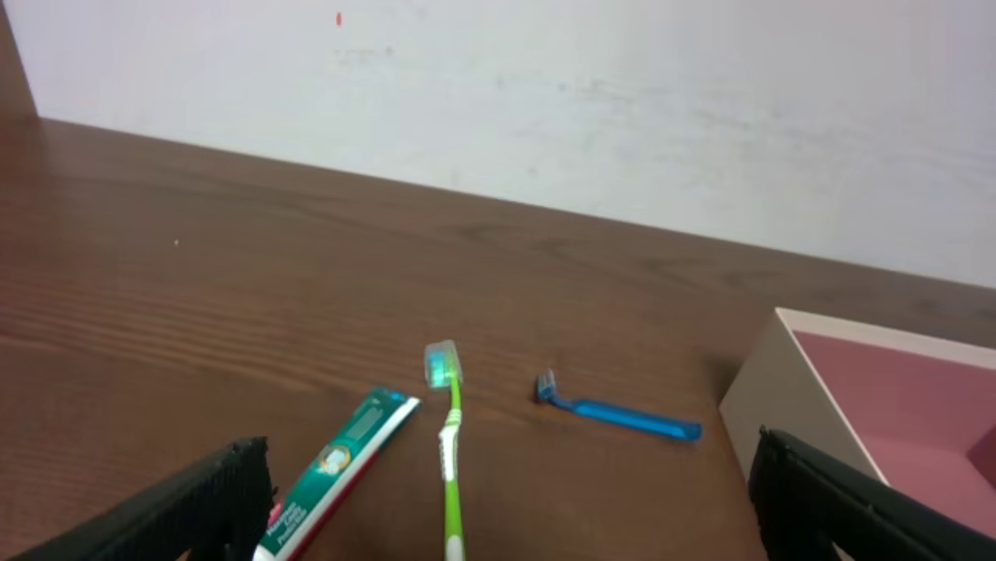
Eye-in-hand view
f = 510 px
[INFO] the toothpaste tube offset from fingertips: Left by 0.087 m, then down by 0.123 m, then forward by 0.101 m
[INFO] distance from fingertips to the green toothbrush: 0.241 m
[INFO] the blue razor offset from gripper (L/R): Right by 0.098 m
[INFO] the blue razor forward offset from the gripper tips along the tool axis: 0.186 m
